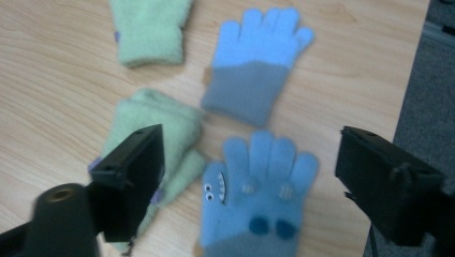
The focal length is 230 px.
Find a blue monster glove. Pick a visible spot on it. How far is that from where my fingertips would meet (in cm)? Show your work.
Where the fingertips would meet: at (245, 141), depth ≈ 11.2 cm
Blue monster glove: at (257, 186), depth ≈ 17.6 cm
Ahead = object depth − fingertip depth = 17.6 − 11.2 = 6.4 cm
Right of the fingertips ≈ 1.4 cm
Down from the fingertips ≈ 3.8 cm
Total distance = √(ahead² + right² + down²) = √(6.4² + 1.4² + 3.8²) = 7.6 cm
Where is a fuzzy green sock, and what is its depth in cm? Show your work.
Pixel: (149, 20)
Opposite edges: (116, 33), (181, 33)
Span in the image = 181 − 116 = 65 px
True span ≈ 6.3 cm
Distance = focal length × true span ÷ span in the image = 230 × 6.3 ÷ 65 = 22.3 cm
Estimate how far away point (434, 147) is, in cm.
77.0
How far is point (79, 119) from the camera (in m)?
0.21
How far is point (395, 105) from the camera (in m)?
0.20
